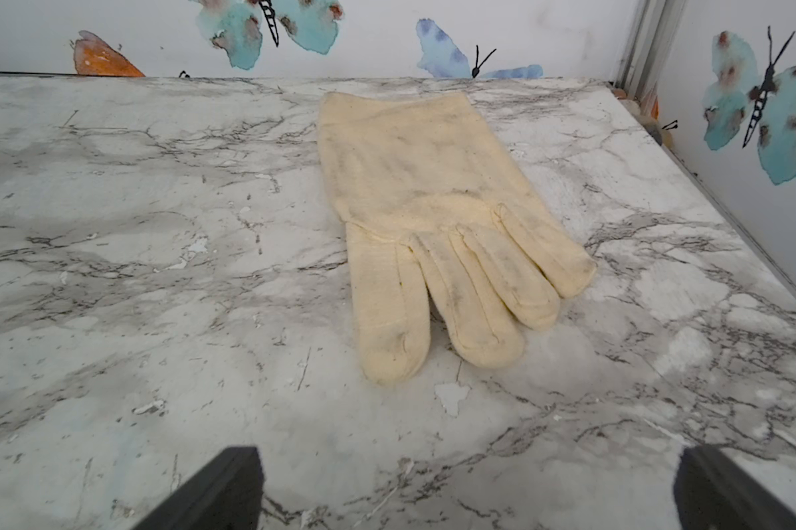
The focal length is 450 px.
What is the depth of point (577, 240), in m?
0.280
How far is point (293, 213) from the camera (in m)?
0.278
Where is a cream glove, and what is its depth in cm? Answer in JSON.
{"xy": [438, 226], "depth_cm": 26.3}
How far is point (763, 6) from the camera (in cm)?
35.3
